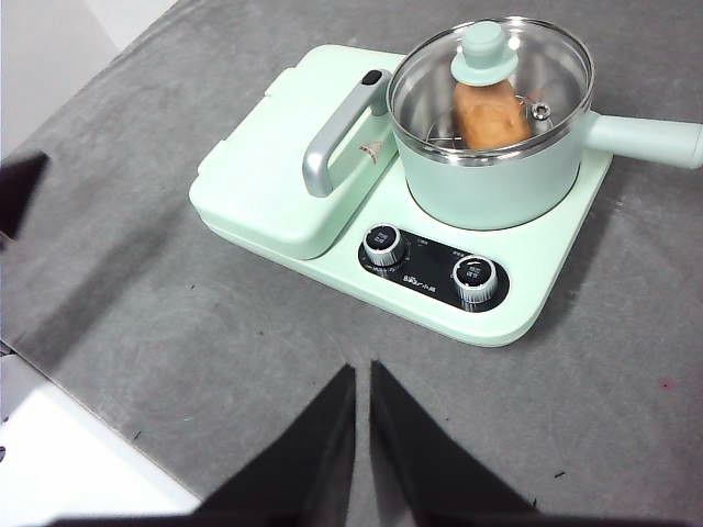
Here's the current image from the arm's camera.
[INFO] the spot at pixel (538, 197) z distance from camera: 391 mm
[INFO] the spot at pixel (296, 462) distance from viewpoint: 78 mm
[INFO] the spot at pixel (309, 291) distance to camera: 498 mm
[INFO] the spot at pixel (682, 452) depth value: 344 mm
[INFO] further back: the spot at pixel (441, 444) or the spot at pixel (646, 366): the spot at pixel (646, 366)
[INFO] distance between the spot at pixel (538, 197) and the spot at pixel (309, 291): 234 mm
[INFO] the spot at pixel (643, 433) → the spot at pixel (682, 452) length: 26 mm
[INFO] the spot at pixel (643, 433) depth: 357 mm
